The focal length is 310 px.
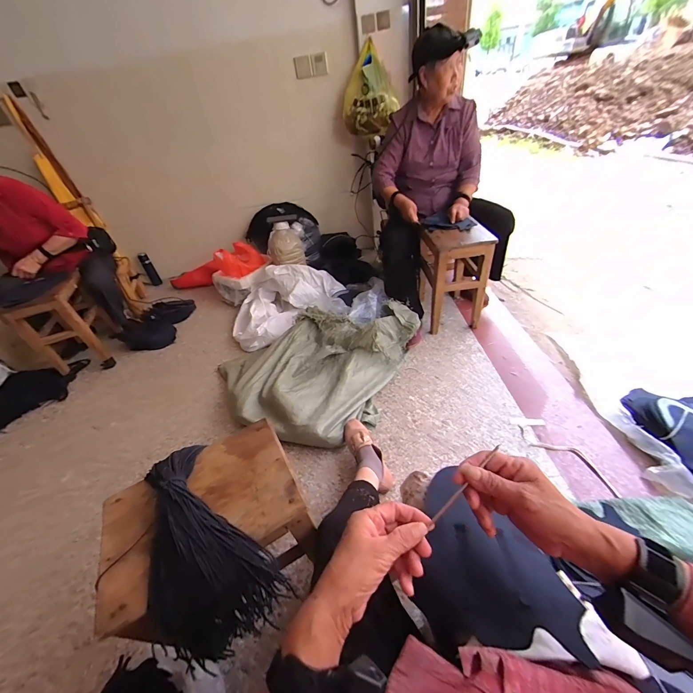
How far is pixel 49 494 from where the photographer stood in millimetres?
1042

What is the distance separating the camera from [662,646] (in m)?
0.256

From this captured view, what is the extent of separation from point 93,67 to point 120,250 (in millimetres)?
1051

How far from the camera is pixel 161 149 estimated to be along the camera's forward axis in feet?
6.724

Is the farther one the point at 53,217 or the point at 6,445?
the point at 53,217

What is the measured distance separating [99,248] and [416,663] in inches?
82.64

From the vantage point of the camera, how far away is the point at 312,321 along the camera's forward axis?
134.2cm

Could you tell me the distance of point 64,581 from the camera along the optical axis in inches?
33.54

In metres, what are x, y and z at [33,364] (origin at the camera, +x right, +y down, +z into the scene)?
(-1.615, 0.090, 1.614)

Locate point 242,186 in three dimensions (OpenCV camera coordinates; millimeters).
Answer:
(-757, -1160, 2276)

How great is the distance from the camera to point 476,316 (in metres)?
1.474

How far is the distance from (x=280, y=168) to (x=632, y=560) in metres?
2.467

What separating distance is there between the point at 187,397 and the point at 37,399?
2.401 ft

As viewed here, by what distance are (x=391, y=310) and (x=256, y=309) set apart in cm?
69.8

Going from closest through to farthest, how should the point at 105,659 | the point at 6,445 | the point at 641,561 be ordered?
the point at 641,561, the point at 105,659, the point at 6,445

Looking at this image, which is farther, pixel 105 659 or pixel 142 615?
pixel 105 659

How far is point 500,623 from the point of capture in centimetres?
38.2

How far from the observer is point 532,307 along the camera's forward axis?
5.481ft

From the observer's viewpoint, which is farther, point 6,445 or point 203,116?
point 203,116

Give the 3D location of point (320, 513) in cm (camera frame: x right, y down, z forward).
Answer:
(-7.4, 48.6, 91.0)

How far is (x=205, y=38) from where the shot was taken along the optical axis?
1.738 metres

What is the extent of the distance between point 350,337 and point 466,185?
956mm

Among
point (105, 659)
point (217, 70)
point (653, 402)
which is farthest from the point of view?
point (217, 70)
